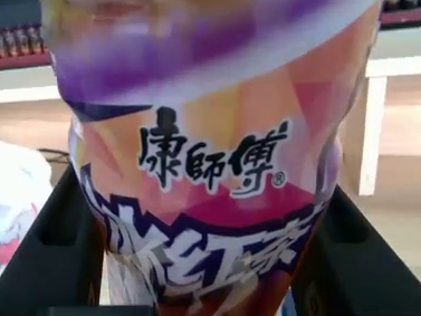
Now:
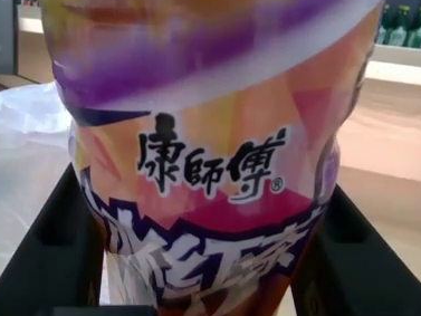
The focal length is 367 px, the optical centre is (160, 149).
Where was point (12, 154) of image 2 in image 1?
out of view
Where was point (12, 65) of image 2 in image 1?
out of view
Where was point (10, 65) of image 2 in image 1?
out of view
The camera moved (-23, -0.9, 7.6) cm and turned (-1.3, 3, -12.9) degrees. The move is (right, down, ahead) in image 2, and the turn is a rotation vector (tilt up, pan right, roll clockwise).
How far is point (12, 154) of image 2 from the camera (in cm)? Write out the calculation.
Match in image 1: out of view, so can't triangulate
Depth: about 34.0 cm
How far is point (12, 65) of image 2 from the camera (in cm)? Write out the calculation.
Match in image 1: out of view, so can't triangulate
Depth: about 51.6 cm
